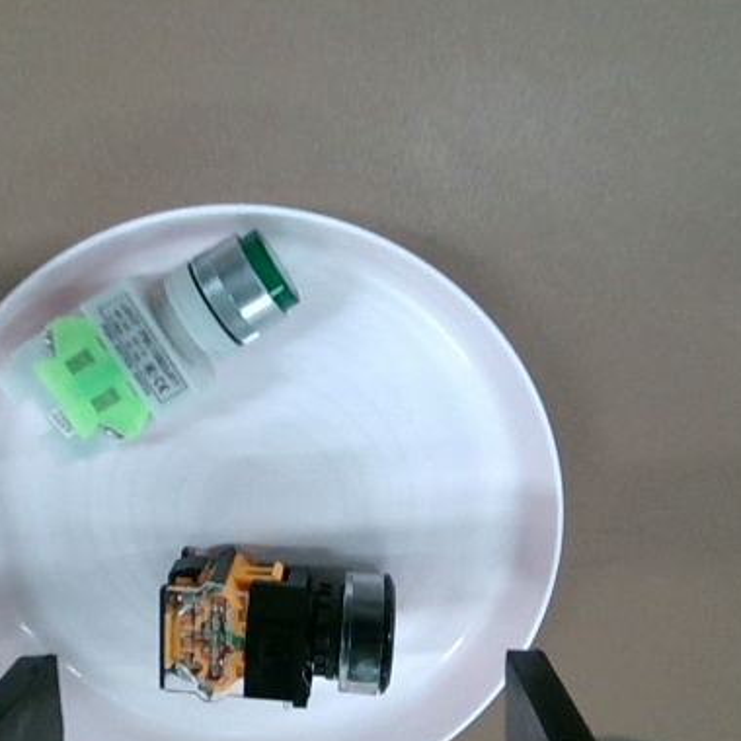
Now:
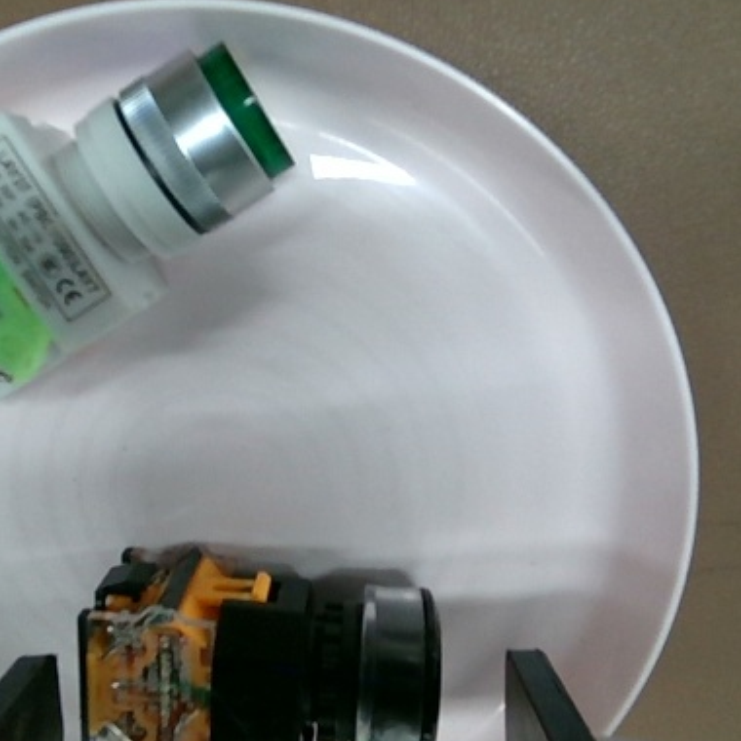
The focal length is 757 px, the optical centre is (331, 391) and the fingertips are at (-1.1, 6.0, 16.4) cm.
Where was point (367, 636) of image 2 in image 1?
[347, 605]
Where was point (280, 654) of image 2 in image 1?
[290, 614]
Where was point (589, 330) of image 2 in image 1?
[493, 400]
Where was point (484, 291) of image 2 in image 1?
[424, 375]
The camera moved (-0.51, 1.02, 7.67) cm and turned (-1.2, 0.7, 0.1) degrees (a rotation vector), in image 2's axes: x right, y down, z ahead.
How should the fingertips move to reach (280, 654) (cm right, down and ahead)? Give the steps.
In image 1: (290, 614)
Lens distortion: small
With the camera's turn undone = (290, 614) rotated by (1.2, -0.7, -0.1) degrees = (281, 597)
Parallax in y = 597 − 654 = -57 px
Pixels from centre = 597 − 391 = 206 px
Depth = (focal length × move down − pixels from centre × move ahead) / parallax = (757 × 1.02 − 206 × 7.67) / (-57) = (772.14 − 1580.02) / (-57) = -807.88 / (-57) = 14.2 cm
Right of the camera = (x − centre x) × depth / focal length = (280 − 331) × 14.2 / 757 = -1.0 cm
Down from the camera = (y − centre y) × depth / focal length = (654 − 391) × 14.2 / 757 = 4.9 cm
Offset = (right, down, depth) − fingertips = (-1.0, 4.9, 14.2) − (-1.1, 6.0, 16.4) = (0.1, -1.1, -2.2) cm
Would the fingertips close on that exact spot? maybe
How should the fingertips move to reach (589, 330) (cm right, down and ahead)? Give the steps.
In image 1: (493, 400)
Lens distortion: small
With the camera's turn undone = (493, 400) rotated by (1.2, -0.7, -0.1) degrees = (483, 384)
Parallax in x = 483 − 589 = -106 px
Pixels from centre = 483 − 331 = 152 px
Depth = (focal length × move right − pixels from centre × move ahead) / parallax = (757 × (-0.51) − 152 × 7.67) / (-106) = (-386.07 − 1165.84) / (-106) = -1551.91 / (-106) = 14.6 cm
Right of the camera = (x − centre x) × depth / focal length = (589 − 331) × 14.6 / 757 = 5.0 cm
Down from the camera = (y − centre y) × depth / focal length = (330 − 391) × 14.6 / 757 = -1.2 cm
Offset = (right, down, depth) − fingertips = (5.0, -1.2, 14.6) − (-1.1, 6.0, 16.4) = (6.1, -7.2, -1.8) cm
Would the fingertips close on that exact spot? no
